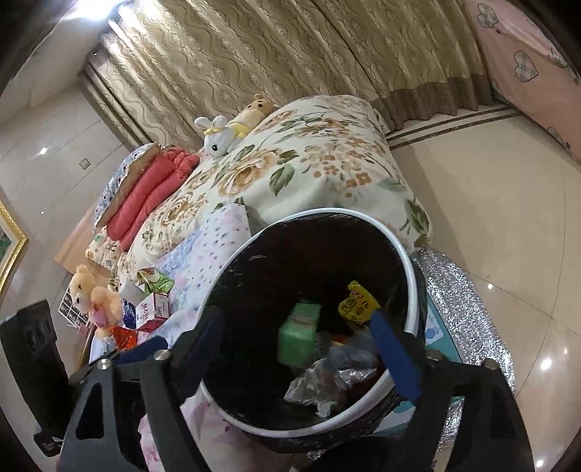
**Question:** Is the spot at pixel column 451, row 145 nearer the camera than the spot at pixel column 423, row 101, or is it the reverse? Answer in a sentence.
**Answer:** Of the spot at pixel column 423, row 101 and the spot at pixel column 451, row 145, the one nearer the lens is the spot at pixel column 451, row 145.

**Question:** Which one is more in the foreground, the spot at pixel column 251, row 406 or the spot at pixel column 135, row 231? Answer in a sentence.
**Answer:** Comparing the spot at pixel column 251, row 406 and the spot at pixel column 135, row 231, the smaller distance from the camera belongs to the spot at pixel column 251, row 406.

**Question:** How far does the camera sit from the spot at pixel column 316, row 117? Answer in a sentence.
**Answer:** Along the camera's viewing axis, the spot at pixel column 316, row 117 is 560 mm out.

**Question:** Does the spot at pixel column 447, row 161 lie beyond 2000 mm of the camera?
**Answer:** No.

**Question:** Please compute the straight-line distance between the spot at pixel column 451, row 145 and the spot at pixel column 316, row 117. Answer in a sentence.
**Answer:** The straight-line distance between the spot at pixel column 451, row 145 and the spot at pixel column 316, row 117 is 837 mm.

